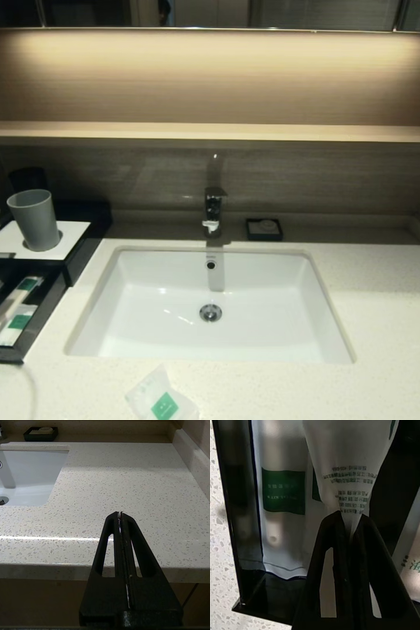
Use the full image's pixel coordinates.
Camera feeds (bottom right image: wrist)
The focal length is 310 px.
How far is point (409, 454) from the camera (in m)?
0.16
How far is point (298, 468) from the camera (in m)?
0.18
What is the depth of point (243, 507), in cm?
18.8
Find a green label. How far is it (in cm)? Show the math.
Location: (275, 481)
Endpoints: (262, 489), (304, 493)
Apparent size = √((304 − 262)² + (493 − 489)²) = 42 px
Real size ≈ 2.7 cm
Depth = focal length × real size / apparent size = 310 × 2.7 / 42 = 19.9 cm
